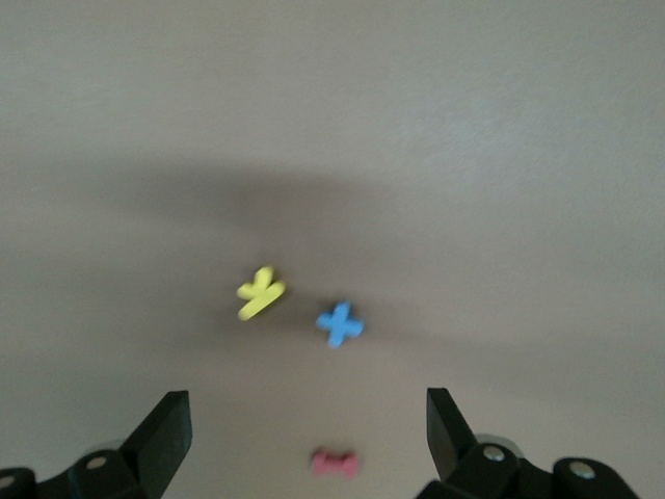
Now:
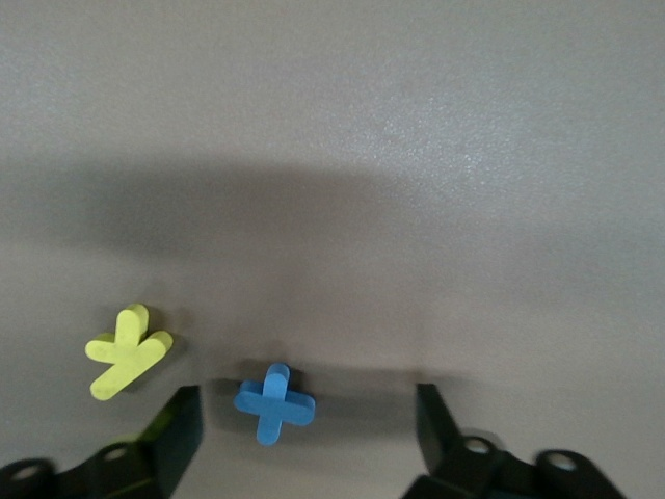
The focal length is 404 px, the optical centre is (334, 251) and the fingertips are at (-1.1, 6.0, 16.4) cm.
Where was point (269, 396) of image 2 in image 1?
[336, 320]
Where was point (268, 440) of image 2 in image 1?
[334, 346]
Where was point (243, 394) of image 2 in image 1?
[320, 319]
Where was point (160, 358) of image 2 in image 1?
[278, 296]
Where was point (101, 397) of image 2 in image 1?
[243, 319]
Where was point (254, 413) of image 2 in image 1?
[326, 330]
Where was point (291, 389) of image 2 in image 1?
[350, 315]
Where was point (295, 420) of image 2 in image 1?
[350, 334]
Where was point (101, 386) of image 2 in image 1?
[243, 313]
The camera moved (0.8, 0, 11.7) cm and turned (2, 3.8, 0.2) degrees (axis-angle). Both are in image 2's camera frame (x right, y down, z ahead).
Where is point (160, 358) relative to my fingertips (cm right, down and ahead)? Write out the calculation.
In image 1: (278, 296)
Lens distortion: small
Corrected for the turn = (278, 296) rotated by (-2, -3.8, -0.2) degrees = (250, 311)
Disparity in x = 250 - 160 = 90 px
Pixels from centre = 250 - 334 = -84 px
Depth = (focal length * move right - pixels from centre * move ahead) / disparity = (404 * 0.8 - (-84) * 11.7) / 90 = (323.2 - (-982.8)) / 90 = 1306 / 90 = 14.5 cm
Right of the camera = (x - centre x) * depth / focal length = (160 - 334) * 14.5 / 404 = -6.2 cm
Down from the camera = (y - centre y) * depth / focal length = (358 - 251) * 14.5 / 404 = 3.8 cm
From the fingertips = (right, down, depth) - fingertips = (-6.2, 3.8, 14.5) - (-1.1, 6.0, 16.4) = (-5.1, -2.2, -1.9) cm
Between the fingers? no
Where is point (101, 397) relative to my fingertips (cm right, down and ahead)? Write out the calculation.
In image 1: (243, 319)
Lens distortion: small
Corrected for the turn = (243, 319) rotated by (-2, -3.8, -0.2) degrees = (214, 335)
Disparity in x = 214 - 101 = 113 px
Pixels from centre = 214 - 334 = -120 px
Depth = (focal length * move right - pixels from centre * move ahead) / disparity = (404 * 0.8 - (-120) * 11.7) / 113 = (323.2 - (-1404)) / 113 = 1727.2 / 113 = 15.3 cm
Right of the camera: about -9.0 cm
Down from the camera: about 5.6 cm
From the fingertips = (right, down, depth) - fingertips = (-9.0, 5.6, 15.3) - (-1.1, 6.0, 16.4) = (-7.9, -0.4, -1.1) cm
Between the fingers? no
